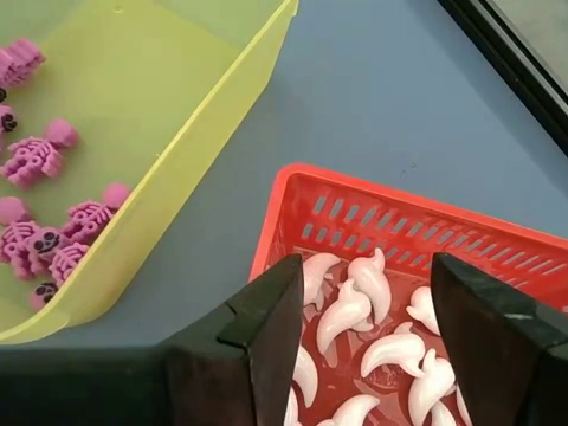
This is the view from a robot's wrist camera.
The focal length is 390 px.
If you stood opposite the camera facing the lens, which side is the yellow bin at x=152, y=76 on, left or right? right
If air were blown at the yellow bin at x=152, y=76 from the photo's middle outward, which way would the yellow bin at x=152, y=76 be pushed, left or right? left
